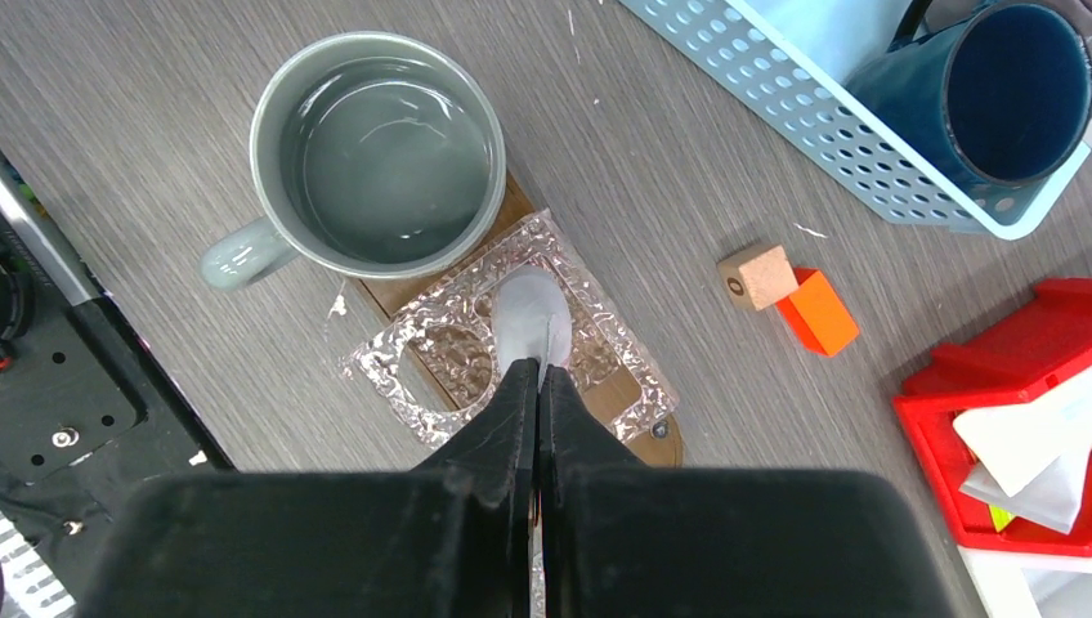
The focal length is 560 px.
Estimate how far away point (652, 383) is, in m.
0.235
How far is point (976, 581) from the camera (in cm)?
37.6
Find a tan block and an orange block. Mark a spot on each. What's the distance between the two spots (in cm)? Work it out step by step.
Tan block: pixel (755, 276), depth ~ 32.2 cm
Orange block: pixel (818, 313), depth ~ 33.6 cm
Difference across the image ~ 4.9 cm
Depth difference = 33.6 - 32.2 = 1.4 cm
Total distance = sqrt(difference across the image**2 + depth difference**2) = sqrt(4.9**2 + 1.4**2) = 5.1 cm
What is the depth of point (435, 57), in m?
0.201
